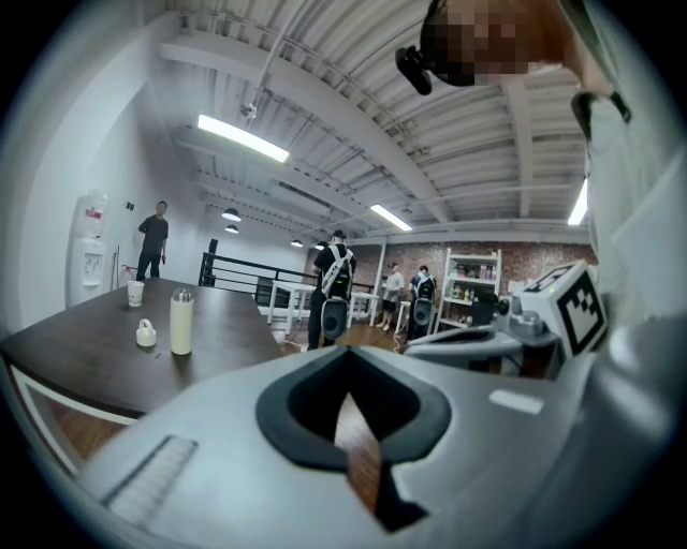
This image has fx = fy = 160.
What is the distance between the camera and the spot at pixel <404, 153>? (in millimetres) 1902 millimetres.
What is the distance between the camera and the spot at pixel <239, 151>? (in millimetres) 2148 millimetres.
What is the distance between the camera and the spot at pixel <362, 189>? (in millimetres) 3178 millimetres.
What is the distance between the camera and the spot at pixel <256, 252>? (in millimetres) 5031 millimetres.
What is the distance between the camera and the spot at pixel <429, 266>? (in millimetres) 3600 millimetres.
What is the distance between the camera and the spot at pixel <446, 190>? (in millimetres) 2466 millimetres.
